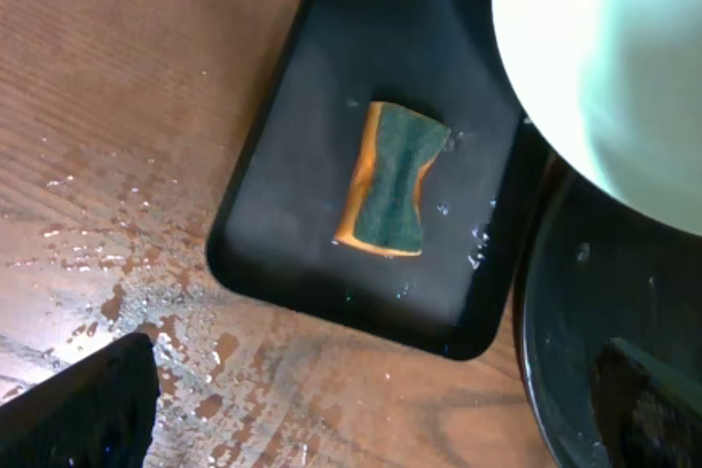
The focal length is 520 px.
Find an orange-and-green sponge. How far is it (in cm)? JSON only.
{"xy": [397, 184], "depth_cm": 32.4}
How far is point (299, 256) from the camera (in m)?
0.33
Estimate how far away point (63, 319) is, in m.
0.29
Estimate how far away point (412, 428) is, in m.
0.35
